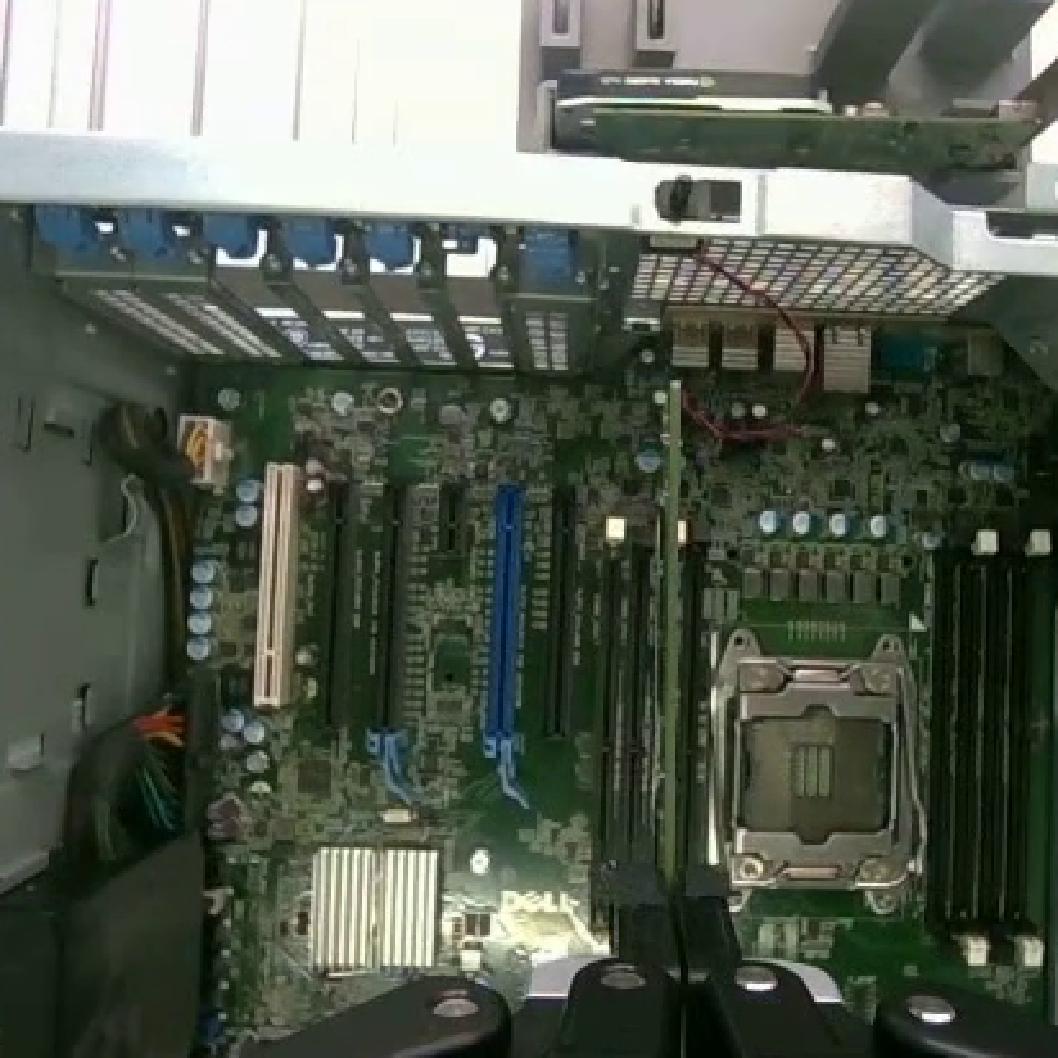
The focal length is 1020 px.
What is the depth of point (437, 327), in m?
0.315
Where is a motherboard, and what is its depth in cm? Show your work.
Location: (535, 638)
Opposite edges: (225, 711), (1045, 667)
Size in pixels = sqrt((1045 - 225)^2 + (711 - 667)^2) = 821 px
Actual size: about 30.4 cm
Depth = focal length * actual size / size in pixels = 1020 * 30.4 / 821 = 37.8 cm
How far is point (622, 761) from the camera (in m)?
0.372
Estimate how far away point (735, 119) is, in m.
0.325
